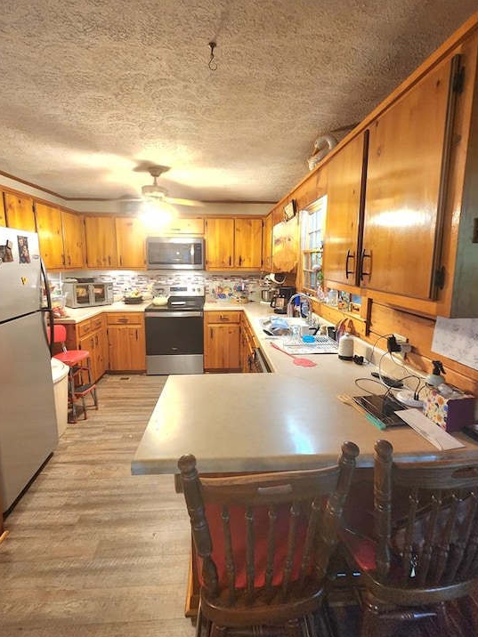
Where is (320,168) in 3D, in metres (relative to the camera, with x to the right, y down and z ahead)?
(0.53, -0.98, 1.82)

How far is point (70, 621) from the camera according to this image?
1269 mm

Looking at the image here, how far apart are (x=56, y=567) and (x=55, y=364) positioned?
1537 millimetres

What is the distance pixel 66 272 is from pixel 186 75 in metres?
3.51

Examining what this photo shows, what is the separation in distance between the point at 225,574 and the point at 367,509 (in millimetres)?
555

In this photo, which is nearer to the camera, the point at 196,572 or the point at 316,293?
the point at 196,572

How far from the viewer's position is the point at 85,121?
172 centimetres

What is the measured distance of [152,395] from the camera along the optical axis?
10.9 ft

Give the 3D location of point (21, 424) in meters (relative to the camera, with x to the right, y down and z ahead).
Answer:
(-1.40, 0.67, 1.85)

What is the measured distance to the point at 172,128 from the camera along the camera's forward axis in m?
1.83

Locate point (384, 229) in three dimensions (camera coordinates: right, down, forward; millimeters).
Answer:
(566, -356, 1118)

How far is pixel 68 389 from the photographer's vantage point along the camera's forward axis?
9.12 feet

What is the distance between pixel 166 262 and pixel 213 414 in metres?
3.18

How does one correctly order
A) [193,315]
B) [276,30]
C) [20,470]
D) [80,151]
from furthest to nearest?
[193,315], [80,151], [20,470], [276,30]

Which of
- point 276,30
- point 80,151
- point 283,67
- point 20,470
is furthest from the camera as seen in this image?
point 80,151

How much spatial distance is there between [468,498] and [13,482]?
2.27m

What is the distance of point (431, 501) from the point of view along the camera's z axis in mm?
906

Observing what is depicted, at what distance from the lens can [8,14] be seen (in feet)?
3.06

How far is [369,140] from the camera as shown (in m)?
1.21

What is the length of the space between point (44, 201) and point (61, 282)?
104cm

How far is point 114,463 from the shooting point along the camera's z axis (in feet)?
7.23

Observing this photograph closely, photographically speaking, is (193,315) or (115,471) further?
(193,315)

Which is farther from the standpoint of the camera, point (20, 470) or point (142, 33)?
point (20, 470)
